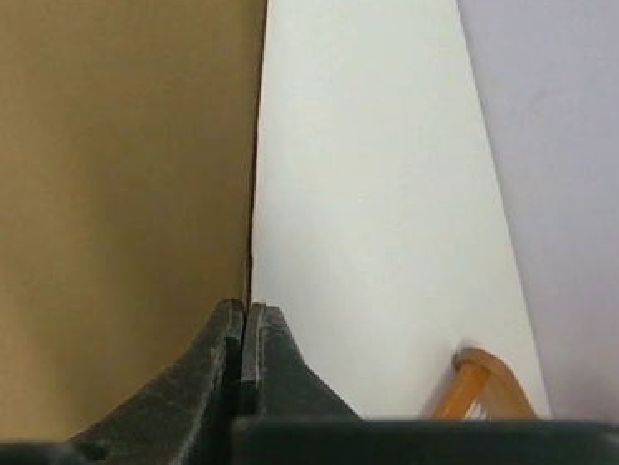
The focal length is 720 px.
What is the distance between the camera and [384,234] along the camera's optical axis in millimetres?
449

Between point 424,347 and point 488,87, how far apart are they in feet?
0.592

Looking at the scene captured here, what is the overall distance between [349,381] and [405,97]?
178 millimetres

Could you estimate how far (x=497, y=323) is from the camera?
0.543 meters

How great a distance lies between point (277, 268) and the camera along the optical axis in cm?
39.3

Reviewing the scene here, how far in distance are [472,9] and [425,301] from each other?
0.192 m

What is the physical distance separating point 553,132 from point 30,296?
0.370 m

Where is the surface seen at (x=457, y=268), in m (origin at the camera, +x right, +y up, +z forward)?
(0.101, -0.024, 0.502)

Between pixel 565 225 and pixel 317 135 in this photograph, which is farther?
pixel 565 225

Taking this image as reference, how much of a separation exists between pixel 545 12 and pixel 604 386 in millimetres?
288

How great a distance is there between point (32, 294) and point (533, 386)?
1.565 feet

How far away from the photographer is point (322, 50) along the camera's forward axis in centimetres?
39.8

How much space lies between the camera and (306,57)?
391 mm

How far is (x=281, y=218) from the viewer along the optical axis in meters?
0.391

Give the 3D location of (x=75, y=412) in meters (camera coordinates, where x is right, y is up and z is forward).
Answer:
(-0.066, -0.051, 0.200)

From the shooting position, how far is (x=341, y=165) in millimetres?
417

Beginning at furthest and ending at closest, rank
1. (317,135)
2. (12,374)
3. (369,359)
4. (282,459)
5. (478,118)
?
(478,118) > (369,359) > (317,135) > (12,374) > (282,459)

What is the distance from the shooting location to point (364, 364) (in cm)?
44.8

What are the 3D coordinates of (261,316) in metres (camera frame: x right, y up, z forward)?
(-0.009, -0.015, 0.129)

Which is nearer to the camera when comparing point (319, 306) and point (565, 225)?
point (319, 306)

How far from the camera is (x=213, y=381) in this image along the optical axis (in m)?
0.097

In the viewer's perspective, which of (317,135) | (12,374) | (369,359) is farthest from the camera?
(369,359)

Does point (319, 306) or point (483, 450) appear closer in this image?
point (483, 450)
